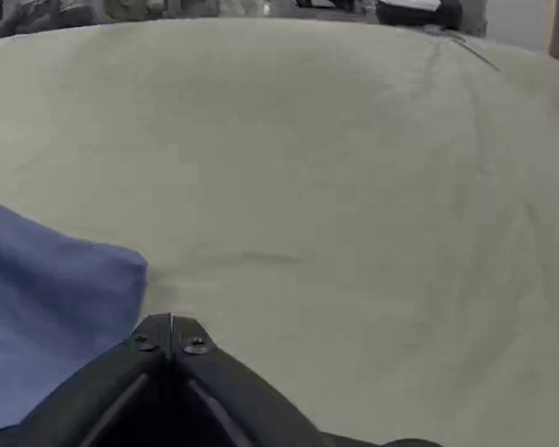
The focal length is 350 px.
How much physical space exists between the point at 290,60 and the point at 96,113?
356 mm

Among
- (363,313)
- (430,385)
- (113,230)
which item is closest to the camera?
(430,385)

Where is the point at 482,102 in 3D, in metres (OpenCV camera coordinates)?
(0.346, -0.176, 0.514)

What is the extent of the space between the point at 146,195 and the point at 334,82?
35.7 centimetres

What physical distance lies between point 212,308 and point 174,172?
0.530 feet

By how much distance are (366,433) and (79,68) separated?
71.1cm

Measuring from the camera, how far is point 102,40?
0.71 meters

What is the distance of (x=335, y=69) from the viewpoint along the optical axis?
0.57 meters

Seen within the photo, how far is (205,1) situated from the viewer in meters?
1.06

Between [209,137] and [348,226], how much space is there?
0.625 feet

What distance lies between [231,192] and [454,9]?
2.90m

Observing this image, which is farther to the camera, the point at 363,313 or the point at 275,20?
the point at 275,20

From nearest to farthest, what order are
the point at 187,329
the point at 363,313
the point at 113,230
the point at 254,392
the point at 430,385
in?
the point at 254,392, the point at 187,329, the point at 430,385, the point at 363,313, the point at 113,230

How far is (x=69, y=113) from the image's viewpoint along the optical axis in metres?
0.42

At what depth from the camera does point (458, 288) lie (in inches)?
10.31

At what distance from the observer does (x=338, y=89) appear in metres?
0.51

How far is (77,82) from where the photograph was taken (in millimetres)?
506

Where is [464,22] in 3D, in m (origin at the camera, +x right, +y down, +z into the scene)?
(1.872, -1.719, 2.739)

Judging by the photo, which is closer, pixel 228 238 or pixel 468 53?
pixel 228 238

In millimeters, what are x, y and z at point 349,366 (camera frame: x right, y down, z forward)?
(47, 89, 214)

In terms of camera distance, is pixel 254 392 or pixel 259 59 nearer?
pixel 254 392

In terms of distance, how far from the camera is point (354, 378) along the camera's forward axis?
209 millimetres

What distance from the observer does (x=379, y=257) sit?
279mm
